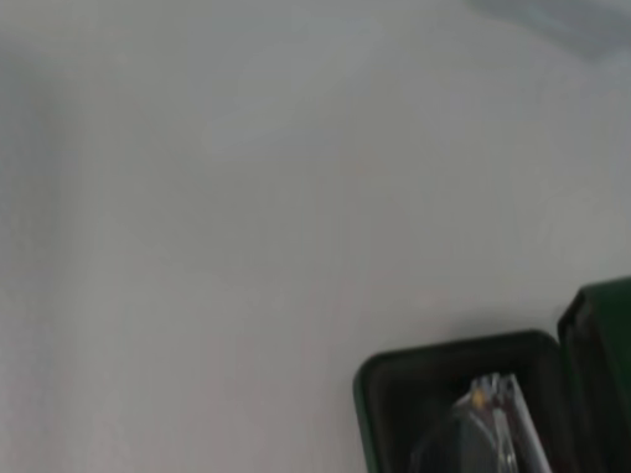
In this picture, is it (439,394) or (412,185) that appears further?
(412,185)

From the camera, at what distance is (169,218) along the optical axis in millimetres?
252

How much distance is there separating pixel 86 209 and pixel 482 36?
0.158 metres

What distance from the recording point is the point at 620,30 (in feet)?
0.957

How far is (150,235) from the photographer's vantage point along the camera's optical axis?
0.249m

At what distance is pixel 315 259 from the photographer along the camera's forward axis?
0.253 meters

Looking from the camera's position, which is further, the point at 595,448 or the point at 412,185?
the point at 412,185

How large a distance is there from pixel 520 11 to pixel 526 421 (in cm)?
15.7

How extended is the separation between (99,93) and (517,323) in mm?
163

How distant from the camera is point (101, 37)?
10.55 inches

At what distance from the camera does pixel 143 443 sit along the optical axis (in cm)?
22.9

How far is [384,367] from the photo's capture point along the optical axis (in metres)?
0.227

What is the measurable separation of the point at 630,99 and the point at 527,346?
0.111 metres

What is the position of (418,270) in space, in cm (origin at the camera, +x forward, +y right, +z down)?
(25.5, 3.5, 1.2)

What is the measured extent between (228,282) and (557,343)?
10.5 centimetres

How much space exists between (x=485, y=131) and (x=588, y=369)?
0.107 metres

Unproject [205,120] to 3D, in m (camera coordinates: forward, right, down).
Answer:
(0.263, -0.039, -0.041)

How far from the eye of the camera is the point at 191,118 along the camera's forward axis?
263mm

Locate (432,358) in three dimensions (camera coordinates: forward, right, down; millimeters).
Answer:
(229, 35, 37)

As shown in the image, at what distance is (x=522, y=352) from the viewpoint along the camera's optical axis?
23.1cm

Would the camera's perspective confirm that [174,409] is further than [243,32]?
No
